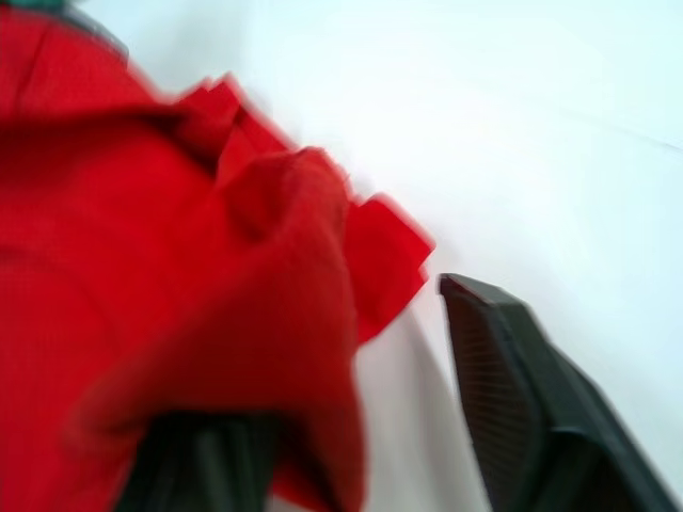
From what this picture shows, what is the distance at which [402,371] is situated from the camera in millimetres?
118

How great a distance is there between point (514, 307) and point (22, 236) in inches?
5.12

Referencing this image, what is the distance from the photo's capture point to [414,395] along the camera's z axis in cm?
11.3

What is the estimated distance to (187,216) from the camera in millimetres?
131

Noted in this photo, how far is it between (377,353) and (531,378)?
0.213ft

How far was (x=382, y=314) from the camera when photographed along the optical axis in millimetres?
120

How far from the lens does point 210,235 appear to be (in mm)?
127

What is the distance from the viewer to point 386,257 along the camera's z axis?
125mm

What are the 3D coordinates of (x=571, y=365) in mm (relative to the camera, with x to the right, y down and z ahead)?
(36, 18, 65)

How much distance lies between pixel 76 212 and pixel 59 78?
40 millimetres

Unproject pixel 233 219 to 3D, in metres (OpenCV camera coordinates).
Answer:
(-0.034, -0.011, 0.131)

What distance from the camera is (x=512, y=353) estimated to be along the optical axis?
6.5cm

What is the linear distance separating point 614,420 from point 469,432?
0.027 metres

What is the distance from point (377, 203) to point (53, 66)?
0.104 m

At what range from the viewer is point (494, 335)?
69 millimetres

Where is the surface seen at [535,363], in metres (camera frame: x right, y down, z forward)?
(0.029, 0.017, 0.063)

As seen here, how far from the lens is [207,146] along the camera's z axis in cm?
15.0
